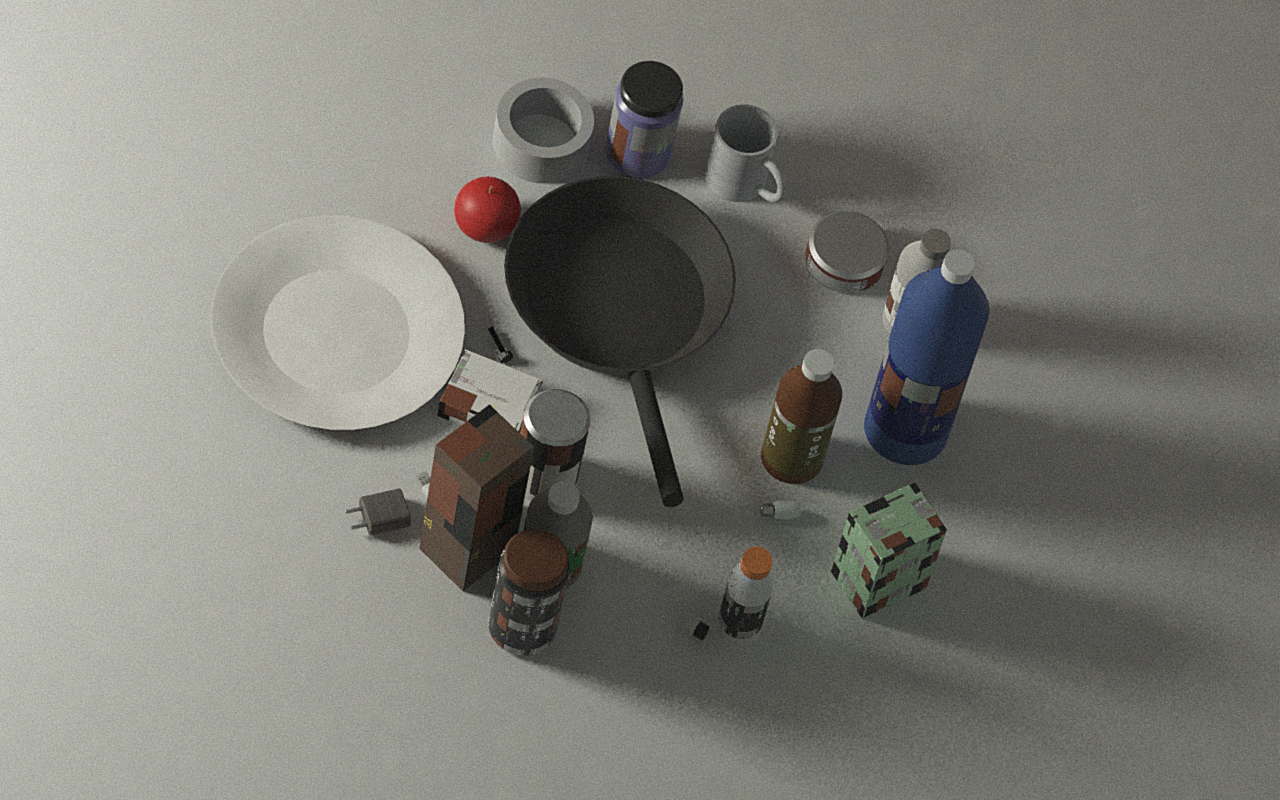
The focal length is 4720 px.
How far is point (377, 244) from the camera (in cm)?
486.7
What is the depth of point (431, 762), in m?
4.578
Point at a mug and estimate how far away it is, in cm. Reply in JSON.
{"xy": [744, 156], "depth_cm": 489.7}
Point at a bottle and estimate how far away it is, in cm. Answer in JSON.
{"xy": [927, 362], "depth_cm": 465.8}
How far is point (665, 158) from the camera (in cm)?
495.2
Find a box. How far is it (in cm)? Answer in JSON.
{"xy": [475, 496], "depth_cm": 453.1}
